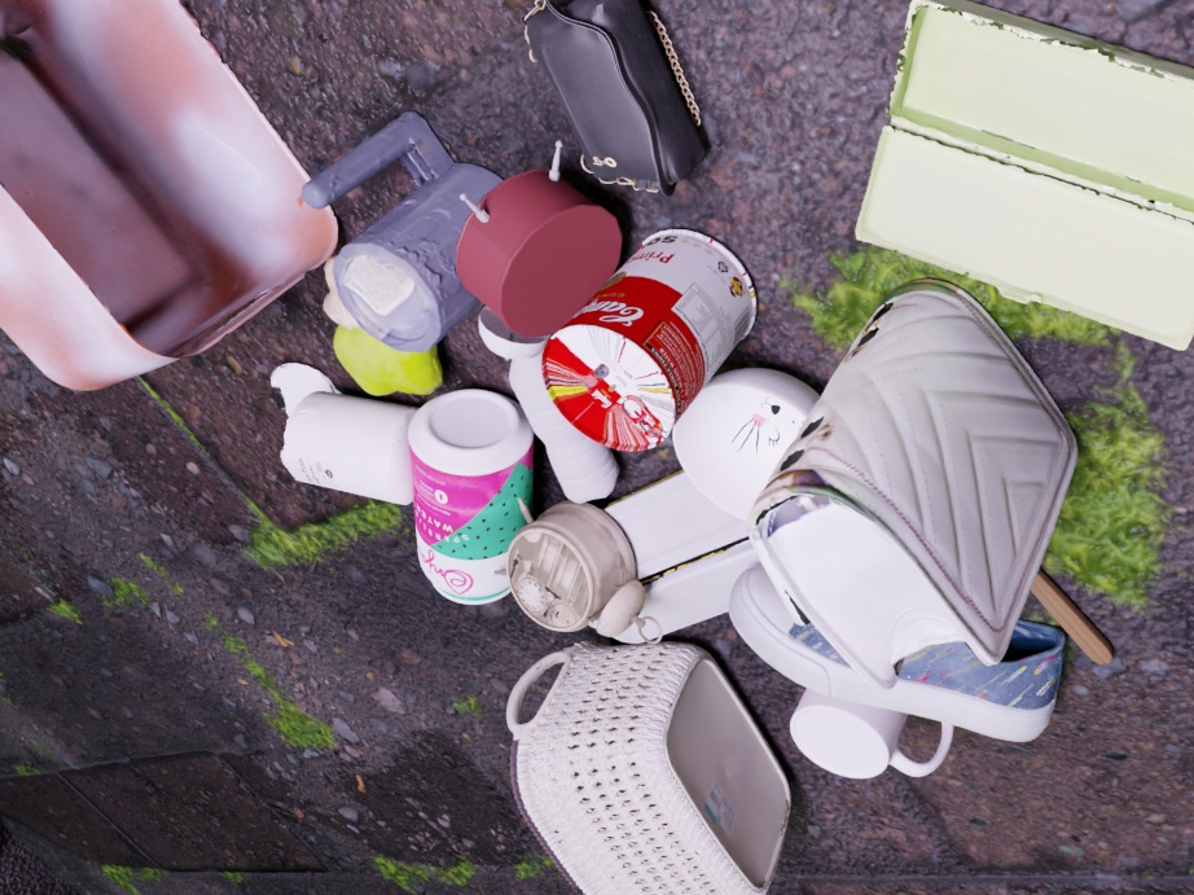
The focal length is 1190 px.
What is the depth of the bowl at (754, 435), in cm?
76.9
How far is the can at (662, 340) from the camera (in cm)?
71.1
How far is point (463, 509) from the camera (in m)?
0.861
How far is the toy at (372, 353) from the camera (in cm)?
86.5
